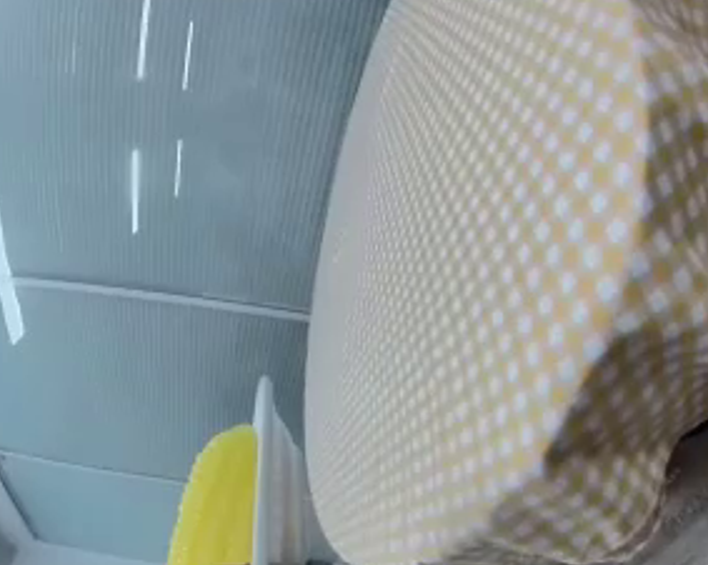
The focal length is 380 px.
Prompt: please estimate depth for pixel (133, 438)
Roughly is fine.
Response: About 144 cm.

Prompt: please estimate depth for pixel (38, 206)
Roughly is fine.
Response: About 100 cm.

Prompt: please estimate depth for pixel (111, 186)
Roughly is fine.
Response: About 103 cm.

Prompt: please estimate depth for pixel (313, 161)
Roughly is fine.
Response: About 112 cm.

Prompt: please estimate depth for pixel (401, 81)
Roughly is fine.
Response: About 56 cm.

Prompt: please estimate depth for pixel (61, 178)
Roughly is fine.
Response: About 99 cm.

